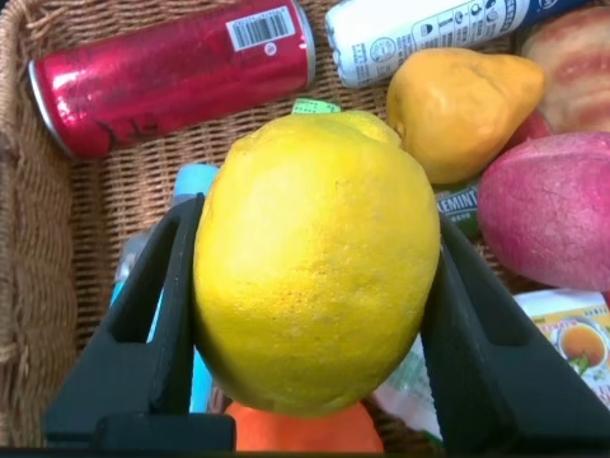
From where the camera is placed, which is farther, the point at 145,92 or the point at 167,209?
the point at 167,209

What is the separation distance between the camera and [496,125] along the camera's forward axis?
0.209 meters

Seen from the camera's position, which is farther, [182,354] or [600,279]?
[600,279]

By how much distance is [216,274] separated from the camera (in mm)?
92

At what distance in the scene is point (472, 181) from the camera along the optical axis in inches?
9.32

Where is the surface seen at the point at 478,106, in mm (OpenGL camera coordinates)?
(84, 60, -208)

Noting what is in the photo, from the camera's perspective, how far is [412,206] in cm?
9.7

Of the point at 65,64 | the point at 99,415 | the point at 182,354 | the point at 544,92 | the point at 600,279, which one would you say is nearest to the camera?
the point at 99,415

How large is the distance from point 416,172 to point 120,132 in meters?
0.180

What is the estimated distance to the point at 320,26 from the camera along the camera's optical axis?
10.67 inches

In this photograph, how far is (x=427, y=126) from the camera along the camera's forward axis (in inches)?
8.42

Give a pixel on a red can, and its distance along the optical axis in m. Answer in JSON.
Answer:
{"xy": [165, 76], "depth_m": 0.214}

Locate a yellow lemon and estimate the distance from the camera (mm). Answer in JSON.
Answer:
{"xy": [313, 266], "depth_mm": 87}

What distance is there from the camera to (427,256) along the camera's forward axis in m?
0.100

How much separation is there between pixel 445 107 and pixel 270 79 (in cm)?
9.5

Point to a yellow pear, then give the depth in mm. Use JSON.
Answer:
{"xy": [464, 108], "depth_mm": 208}

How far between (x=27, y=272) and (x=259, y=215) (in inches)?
5.70

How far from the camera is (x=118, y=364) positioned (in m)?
0.080

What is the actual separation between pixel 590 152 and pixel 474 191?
2.49 inches

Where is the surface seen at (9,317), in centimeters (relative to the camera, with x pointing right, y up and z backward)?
(-12.0, -3.6, -15.6)
